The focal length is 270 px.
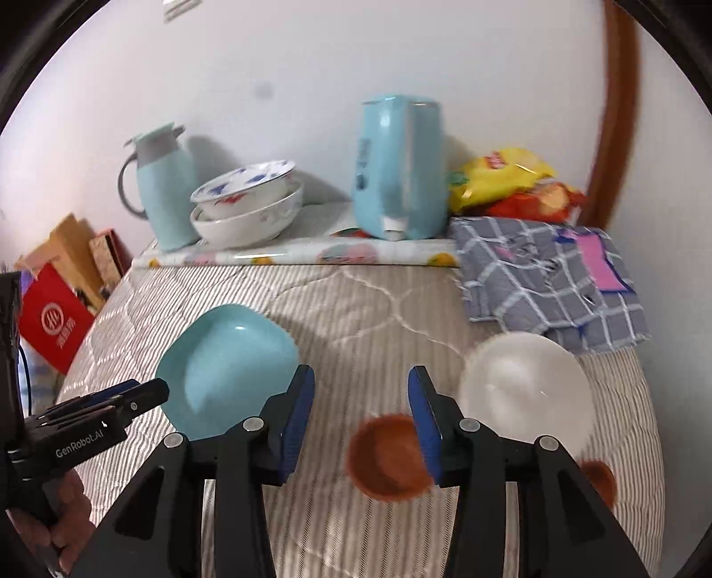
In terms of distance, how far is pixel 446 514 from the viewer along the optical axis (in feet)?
0.537

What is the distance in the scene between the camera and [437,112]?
0.279 metres

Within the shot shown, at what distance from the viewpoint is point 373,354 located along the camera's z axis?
0.274 meters

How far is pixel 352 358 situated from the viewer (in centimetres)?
27.3

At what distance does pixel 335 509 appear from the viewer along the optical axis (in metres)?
0.174

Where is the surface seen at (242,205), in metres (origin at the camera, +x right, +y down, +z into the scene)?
(-0.166, -0.135, 0.337)

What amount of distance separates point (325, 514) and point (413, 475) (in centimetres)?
7.9

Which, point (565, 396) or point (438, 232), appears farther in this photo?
point (438, 232)

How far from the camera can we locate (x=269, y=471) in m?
0.063

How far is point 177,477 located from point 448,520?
20.7cm

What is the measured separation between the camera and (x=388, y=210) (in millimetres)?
315

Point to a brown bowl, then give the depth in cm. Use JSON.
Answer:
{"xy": [388, 458], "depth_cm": 19.8}

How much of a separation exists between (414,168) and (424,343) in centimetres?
21.1

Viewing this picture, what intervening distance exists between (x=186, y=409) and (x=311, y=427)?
0.131 metres

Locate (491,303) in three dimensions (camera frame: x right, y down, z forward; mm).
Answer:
(132, 1, 256)

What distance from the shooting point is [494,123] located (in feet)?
1.189

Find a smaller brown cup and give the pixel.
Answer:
(601, 483)

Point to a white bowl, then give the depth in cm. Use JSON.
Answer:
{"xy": [525, 391], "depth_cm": 20.6}

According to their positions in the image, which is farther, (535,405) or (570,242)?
(570,242)

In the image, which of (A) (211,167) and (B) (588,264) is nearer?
(B) (588,264)
